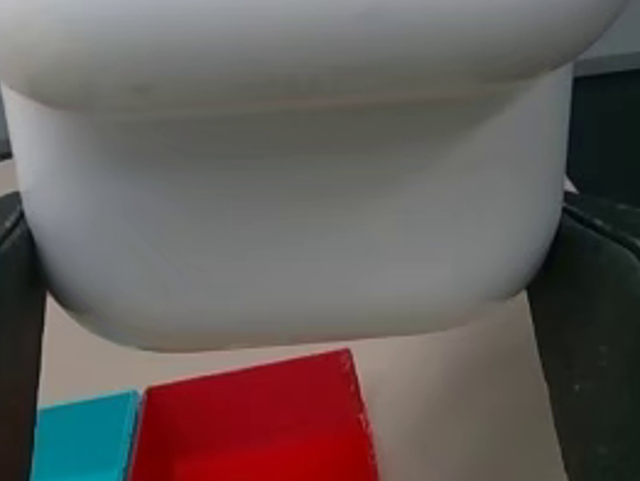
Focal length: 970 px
Question: Distance of the spot at pixel (136, 280) relative to the white case at (293, 69)? No need to be exact. Say it as you would aloud.
Answer: three centimetres

Question: Distance of the spot at pixel (288, 310) relative to the spot at pixel (469, 25)? No need to be exact. Say it as you would aloud.
Answer: three centimetres

Question: Distance of the spot at pixel (449, 38) relative to the spot at pixel (552, 128)? No need to be exact. Say it as you would aloud.
Answer: two centimetres

Question: Estimate how far from the lens the white case at (293, 69) is. No need to be exact. Say it as you would aloud.
Answer: seven centimetres

Question: Camera distance of the spot at pixel (388, 57)? No need to be exact. Say it as you would aloud.
Answer: seven centimetres

Question: Which of the spot at pixel (288, 310) and the spot at pixel (469, 25) is at the greater distance from the camera?
Answer: the spot at pixel (288, 310)

Question: How far away from the viewer does the spot at pixel (552, 128) sit? No need to be exact. Say it as you would aloud.
Answer: eight centimetres

